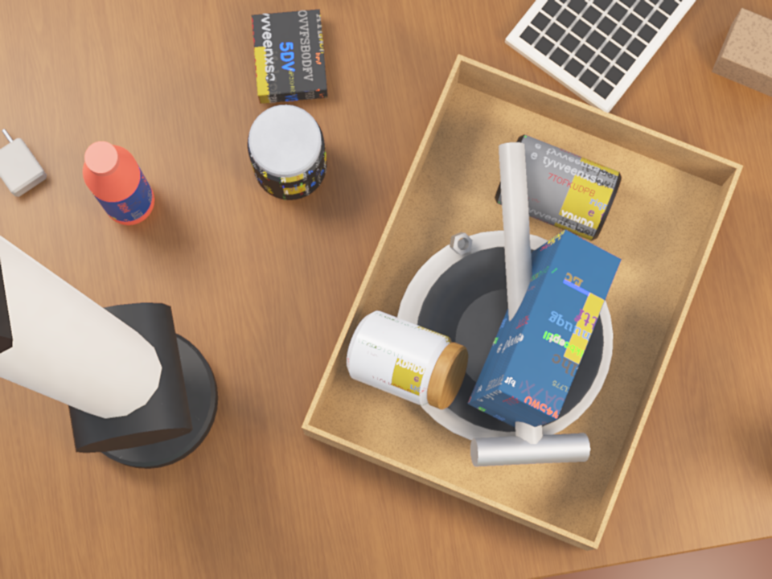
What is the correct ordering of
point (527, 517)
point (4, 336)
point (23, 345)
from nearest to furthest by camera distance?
point (4, 336) < point (23, 345) < point (527, 517)

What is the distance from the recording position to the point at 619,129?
1.597m

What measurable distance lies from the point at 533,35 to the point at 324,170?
25.9 cm

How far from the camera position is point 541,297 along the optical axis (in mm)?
1480

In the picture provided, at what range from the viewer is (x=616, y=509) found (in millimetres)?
1582

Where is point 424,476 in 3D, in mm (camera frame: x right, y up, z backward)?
(36, -176, -1513)

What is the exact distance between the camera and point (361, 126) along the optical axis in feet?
5.424

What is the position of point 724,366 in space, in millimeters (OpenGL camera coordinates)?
(339, -77, -1609)

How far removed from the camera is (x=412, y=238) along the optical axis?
5.344ft

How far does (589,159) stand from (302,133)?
30.4 cm

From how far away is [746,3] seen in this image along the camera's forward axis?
1.679 m

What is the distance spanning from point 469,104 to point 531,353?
1.040 ft

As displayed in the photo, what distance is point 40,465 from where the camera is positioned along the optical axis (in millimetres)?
1588

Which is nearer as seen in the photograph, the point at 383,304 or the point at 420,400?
the point at 420,400

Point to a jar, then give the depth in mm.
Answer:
[407,360], 1508 mm

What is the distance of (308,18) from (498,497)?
0.522m

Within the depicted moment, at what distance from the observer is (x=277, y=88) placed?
5.351 feet

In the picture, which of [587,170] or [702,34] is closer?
[587,170]
